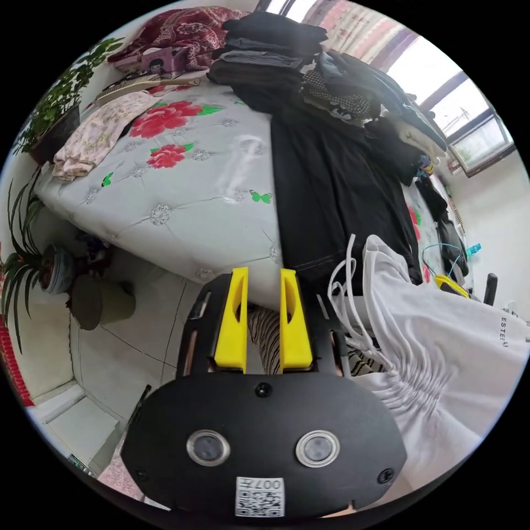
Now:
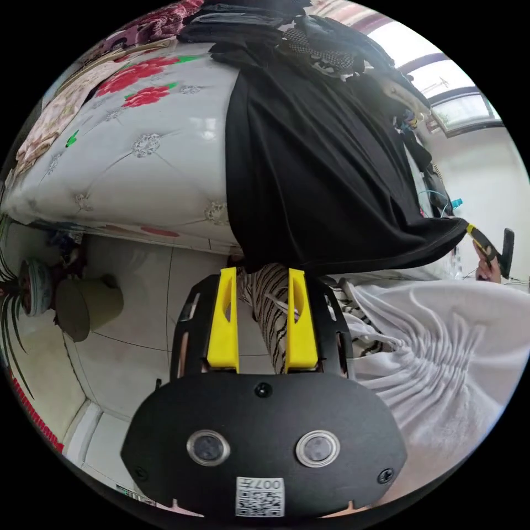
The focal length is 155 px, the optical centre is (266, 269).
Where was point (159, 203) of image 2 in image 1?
[165, 258]
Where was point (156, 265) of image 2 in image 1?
[171, 284]
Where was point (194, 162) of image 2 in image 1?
[189, 235]
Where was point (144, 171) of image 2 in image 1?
[156, 235]
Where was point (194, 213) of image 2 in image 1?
[188, 270]
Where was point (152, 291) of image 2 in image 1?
[163, 305]
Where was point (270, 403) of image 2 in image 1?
on the gripper
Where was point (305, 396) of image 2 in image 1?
on the gripper
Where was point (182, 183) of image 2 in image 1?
[180, 249]
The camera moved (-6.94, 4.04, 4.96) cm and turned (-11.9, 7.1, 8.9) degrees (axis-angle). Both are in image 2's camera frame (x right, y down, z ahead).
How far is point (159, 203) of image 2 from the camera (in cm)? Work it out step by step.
Same point in image 1: (165, 258)
Lens distortion: too large to triangulate
Estimated depth ≈ 13.9 cm
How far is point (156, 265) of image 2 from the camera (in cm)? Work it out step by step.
Same point in image 1: (171, 284)
Lens distortion: too large to triangulate
Estimated depth ≈ 80.8 cm
